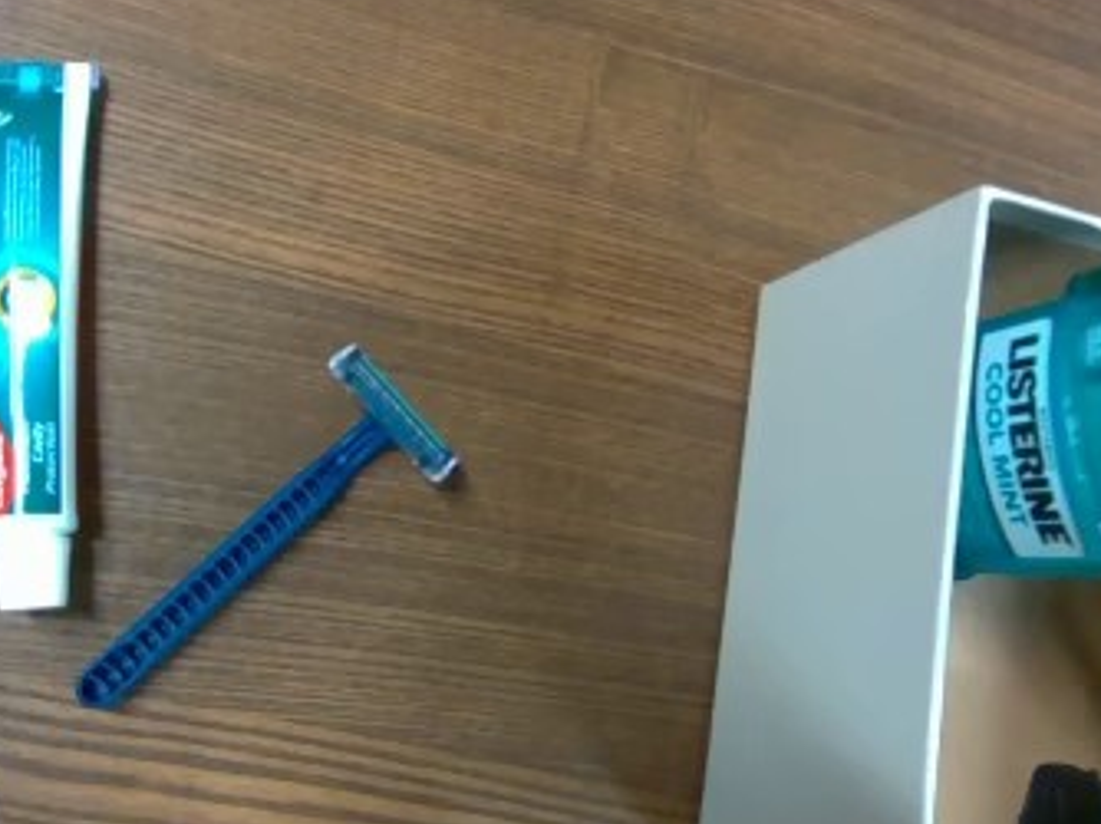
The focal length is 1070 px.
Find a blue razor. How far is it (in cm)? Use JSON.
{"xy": [390, 430], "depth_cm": 29.1}
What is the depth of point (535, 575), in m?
0.310
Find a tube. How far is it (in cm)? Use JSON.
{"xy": [24, 93], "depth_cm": 27.8}
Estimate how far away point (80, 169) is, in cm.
27.9
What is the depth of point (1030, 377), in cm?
24.8
